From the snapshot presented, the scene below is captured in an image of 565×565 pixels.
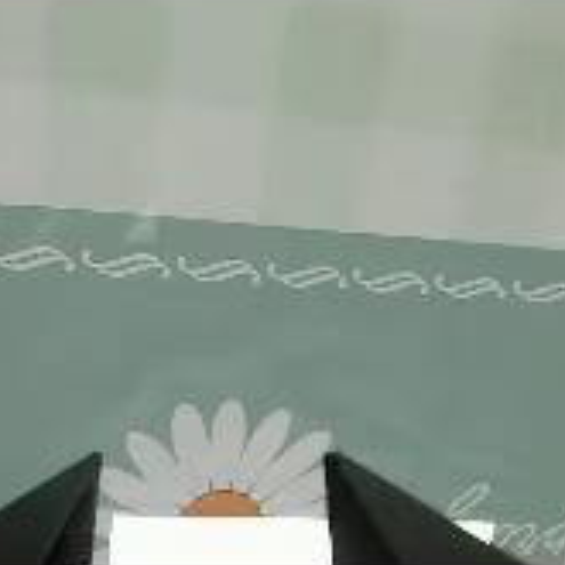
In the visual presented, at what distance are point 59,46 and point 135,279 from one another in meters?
0.09

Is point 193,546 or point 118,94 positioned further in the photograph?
point 193,546

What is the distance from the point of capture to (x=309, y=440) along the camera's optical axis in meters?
0.33

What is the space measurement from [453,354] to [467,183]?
73 mm

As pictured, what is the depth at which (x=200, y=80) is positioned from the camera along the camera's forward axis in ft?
0.91

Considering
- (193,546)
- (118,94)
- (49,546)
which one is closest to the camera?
(49,546)

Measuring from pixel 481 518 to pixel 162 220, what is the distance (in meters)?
0.21

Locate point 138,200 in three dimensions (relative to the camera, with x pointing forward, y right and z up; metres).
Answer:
(0.282, -0.052, 0.030)

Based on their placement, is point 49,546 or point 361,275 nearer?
point 49,546

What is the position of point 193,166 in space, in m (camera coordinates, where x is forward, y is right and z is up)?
(0.285, -0.032, 0.042)

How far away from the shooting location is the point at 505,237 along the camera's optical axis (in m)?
0.33

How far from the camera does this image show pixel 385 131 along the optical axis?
30.3 cm

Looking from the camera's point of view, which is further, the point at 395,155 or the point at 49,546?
the point at 395,155

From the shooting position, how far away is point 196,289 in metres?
0.30

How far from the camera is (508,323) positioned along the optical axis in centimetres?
34.5

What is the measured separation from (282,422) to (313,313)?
0.161 feet

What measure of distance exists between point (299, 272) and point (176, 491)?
10.6cm

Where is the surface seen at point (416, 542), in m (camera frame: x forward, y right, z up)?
(0.142, 0.024, -0.047)

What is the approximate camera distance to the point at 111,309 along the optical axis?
0.29 m

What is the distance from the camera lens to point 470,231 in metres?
0.33

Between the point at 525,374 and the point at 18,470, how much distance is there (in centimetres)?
22.0

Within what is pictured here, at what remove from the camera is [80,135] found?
0.27 meters

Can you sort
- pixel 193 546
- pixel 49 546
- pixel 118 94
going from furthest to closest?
pixel 193 546
pixel 118 94
pixel 49 546
